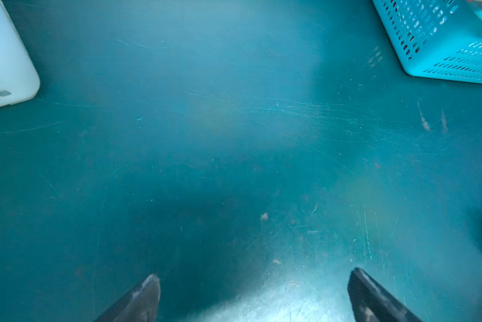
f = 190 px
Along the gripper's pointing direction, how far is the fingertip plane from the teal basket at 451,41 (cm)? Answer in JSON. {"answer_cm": 22.3}
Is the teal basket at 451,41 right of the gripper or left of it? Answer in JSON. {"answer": "right"}
